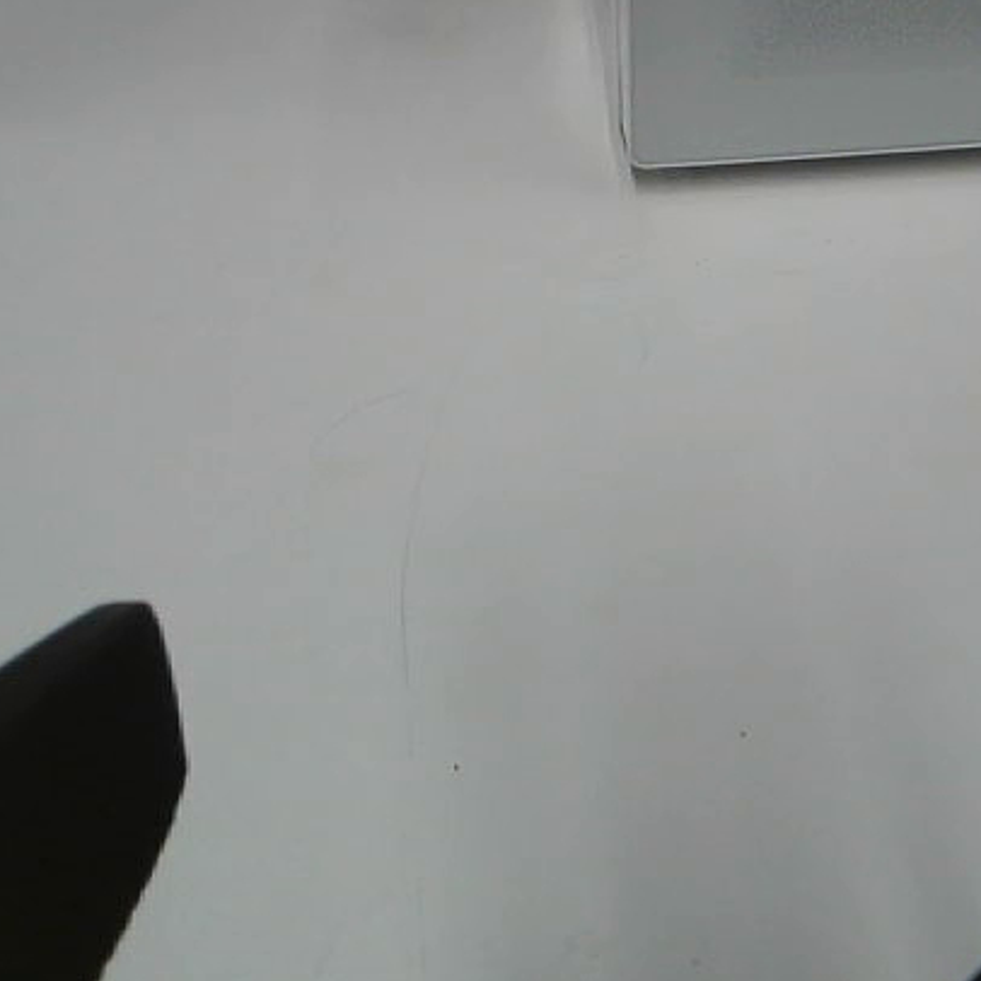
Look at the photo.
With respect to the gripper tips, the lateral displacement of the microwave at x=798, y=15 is 63 mm to the right.
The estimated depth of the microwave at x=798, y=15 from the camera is 472 mm.
